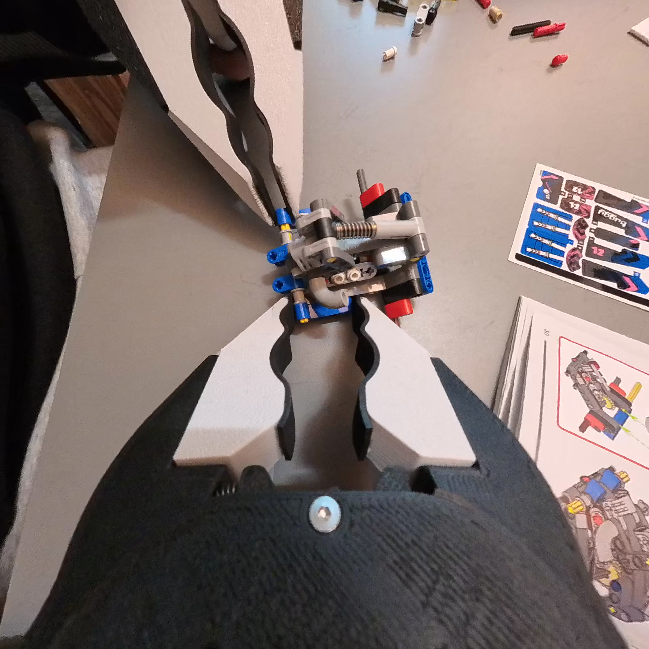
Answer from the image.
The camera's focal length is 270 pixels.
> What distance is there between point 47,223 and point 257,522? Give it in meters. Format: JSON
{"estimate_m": 0.264}
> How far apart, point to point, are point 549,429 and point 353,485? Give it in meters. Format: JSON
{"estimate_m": 0.092}
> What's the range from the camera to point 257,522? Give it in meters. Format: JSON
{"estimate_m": 0.049}
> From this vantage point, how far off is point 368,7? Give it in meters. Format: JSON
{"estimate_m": 0.225}
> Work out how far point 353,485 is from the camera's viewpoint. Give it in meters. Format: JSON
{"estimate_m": 0.131}
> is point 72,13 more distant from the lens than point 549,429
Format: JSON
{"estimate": true}
